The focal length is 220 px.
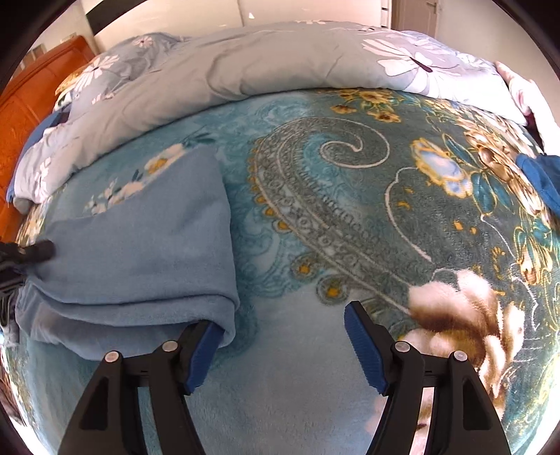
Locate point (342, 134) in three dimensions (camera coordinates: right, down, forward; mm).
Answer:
(63, -119, 203)

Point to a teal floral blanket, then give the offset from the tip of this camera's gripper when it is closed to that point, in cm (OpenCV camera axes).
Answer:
[350, 196], offset (5.3, -7.6, 3.7)

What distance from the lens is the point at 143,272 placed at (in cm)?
12.2

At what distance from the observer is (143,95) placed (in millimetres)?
256

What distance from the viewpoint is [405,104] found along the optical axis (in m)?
0.227

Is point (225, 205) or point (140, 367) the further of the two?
point (225, 205)

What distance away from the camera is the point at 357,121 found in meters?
0.212

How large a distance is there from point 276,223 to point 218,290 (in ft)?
0.237

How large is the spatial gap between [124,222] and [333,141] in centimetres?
21.4

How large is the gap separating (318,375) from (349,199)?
132 mm

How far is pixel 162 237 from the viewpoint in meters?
0.135

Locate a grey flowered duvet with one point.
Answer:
(280,60)

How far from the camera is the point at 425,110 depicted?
0.220 meters

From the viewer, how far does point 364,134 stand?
0.200m

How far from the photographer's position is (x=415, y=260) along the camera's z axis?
135 mm

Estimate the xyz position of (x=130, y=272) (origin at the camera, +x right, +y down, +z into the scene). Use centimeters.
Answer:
(-10.8, 1.9, 12.3)

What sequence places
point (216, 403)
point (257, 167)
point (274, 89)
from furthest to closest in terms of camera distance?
point (274, 89), point (257, 167), point (216, 403)

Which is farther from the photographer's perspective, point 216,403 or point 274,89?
point 274,89

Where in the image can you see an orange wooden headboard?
(21, 105)

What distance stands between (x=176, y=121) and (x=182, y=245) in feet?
0.907
